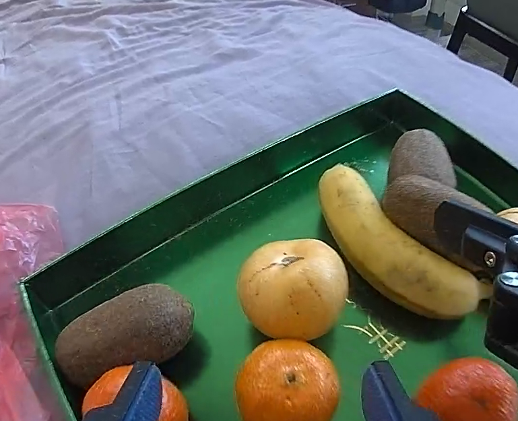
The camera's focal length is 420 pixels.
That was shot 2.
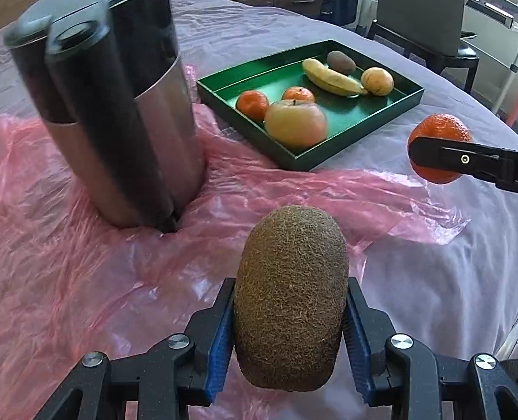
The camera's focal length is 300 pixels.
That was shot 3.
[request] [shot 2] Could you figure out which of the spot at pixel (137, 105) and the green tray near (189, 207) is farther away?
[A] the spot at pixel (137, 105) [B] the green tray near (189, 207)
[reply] A
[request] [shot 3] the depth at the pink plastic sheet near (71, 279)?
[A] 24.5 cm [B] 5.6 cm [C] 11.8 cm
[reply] A
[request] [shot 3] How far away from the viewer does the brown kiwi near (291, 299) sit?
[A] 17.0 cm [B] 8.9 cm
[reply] B
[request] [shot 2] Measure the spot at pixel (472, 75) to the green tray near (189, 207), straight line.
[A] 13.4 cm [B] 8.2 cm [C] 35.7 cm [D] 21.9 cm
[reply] C
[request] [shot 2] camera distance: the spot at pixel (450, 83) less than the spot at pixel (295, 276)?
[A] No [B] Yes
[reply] A
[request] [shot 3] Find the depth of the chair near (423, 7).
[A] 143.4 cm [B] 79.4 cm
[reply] B
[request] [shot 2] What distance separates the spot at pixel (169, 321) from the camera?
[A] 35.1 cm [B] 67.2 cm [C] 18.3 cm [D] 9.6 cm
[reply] C
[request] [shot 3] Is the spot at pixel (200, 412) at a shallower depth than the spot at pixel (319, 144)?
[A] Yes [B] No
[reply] A
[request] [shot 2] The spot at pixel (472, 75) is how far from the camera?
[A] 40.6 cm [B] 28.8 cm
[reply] A
